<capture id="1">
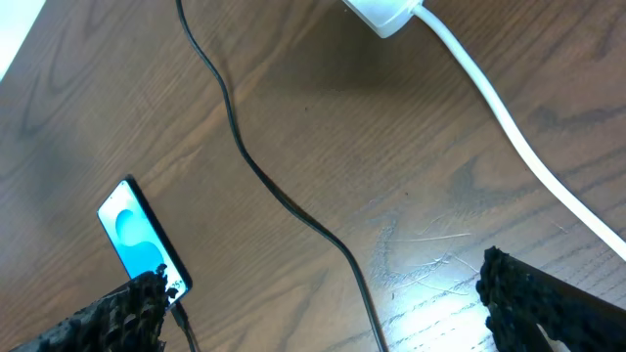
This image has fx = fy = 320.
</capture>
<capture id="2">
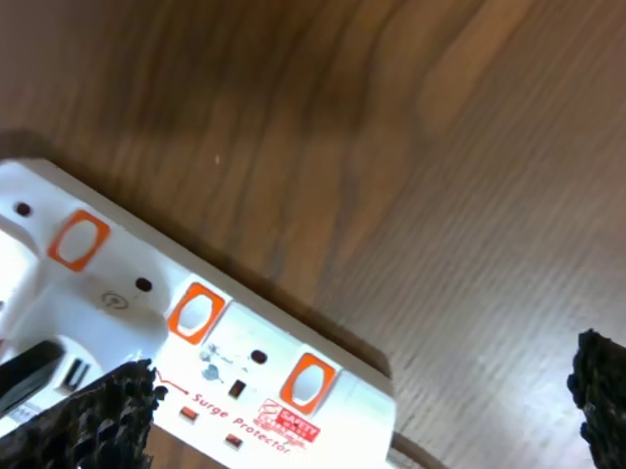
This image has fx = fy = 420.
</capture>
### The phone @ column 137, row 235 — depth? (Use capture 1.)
It's 37.1 cm away.

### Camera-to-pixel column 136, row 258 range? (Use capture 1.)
I'd estimate 37.3 cm.

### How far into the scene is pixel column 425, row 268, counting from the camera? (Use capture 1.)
Roughly 25.6 cm from the viewpoint.

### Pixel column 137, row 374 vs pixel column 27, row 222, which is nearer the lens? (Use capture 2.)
Pixel column 137, row 374.

